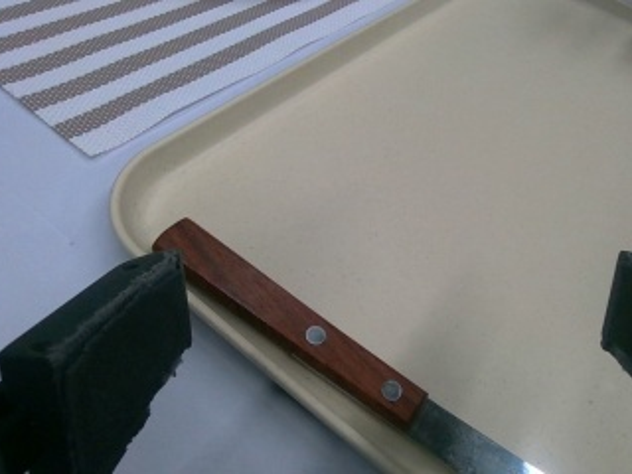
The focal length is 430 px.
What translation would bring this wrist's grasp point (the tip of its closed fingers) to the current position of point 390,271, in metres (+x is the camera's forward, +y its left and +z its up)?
(0.047, -0.007, -0.005)

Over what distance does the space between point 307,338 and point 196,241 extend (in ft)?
0.161

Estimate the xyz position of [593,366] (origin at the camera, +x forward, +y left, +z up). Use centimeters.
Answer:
(14.4, -9.9, -4.6)

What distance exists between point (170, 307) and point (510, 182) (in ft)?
0.547

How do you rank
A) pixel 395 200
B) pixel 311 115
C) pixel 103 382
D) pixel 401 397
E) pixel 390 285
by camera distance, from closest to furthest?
pixel 103 382 → pixel 401 397 → pixel 390 285 → pixel 395 200 → pixel 311 115

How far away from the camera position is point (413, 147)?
0.201 metres

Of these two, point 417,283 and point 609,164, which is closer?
point 417,283

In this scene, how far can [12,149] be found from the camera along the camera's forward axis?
178 mm

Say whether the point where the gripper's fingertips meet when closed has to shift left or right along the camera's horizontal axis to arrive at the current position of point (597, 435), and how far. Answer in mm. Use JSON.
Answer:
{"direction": "right", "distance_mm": 71}

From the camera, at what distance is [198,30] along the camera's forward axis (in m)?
0.239

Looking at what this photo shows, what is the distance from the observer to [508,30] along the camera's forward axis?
0.917ft

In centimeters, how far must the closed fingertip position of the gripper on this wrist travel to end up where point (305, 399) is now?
4.5

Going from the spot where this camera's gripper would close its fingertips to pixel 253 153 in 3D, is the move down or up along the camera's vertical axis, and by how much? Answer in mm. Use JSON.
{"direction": "up", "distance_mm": 43}

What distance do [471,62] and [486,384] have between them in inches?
7.67

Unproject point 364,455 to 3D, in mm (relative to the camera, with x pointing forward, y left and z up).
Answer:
(114, -13, -58)

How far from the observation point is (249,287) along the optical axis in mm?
138

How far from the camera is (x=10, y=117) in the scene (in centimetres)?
18.8

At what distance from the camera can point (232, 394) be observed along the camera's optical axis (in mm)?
132

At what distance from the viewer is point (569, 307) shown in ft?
0.516

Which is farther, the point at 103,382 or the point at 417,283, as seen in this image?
the point at 417,283

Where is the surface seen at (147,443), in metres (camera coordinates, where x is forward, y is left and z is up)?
(0.122, 0.046, -0.057)

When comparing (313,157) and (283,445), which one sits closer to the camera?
(283,445)

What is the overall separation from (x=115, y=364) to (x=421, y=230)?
0.426ft

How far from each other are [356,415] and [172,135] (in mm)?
123

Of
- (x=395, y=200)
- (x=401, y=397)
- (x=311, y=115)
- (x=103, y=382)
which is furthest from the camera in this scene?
(x=311, y=115)

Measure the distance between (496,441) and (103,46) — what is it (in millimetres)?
243

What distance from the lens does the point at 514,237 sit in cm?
17.5
